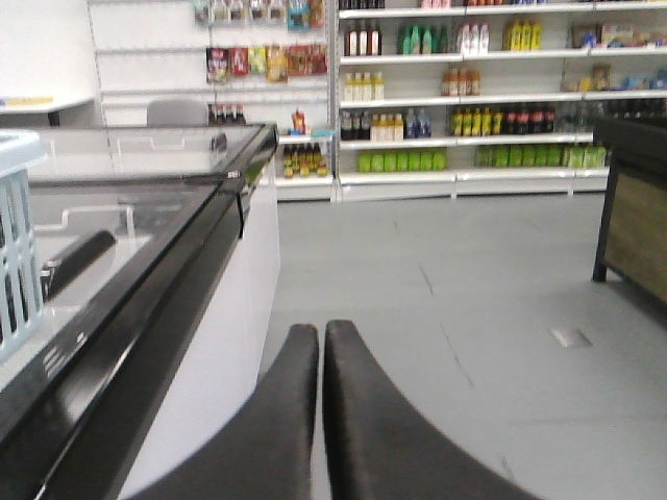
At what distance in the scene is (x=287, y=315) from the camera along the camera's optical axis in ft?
7.305

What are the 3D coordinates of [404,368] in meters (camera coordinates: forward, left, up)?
(1.818, -0.294, -0.497)

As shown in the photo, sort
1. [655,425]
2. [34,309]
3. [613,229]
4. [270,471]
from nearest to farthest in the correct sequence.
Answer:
[270,471]
[34,309]
[655,425]
[613,229]

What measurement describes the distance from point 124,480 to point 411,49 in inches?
148.83

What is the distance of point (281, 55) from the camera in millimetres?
3968

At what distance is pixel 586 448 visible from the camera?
1.437 meters

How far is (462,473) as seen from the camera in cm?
6.3

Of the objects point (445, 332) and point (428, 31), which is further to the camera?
point (428, 31)

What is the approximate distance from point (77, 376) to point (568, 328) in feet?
6.796

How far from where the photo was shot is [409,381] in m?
1.749

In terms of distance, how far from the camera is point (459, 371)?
1.795 meters

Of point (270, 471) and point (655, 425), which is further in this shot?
point (655, 425)

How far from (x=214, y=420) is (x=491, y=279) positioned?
203.9 cm

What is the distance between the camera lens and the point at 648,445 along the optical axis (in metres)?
1.439

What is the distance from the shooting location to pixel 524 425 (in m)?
1.533

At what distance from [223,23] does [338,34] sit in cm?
87.1

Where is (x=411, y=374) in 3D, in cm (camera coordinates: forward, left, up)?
(178.2, -31.0, -50.8)
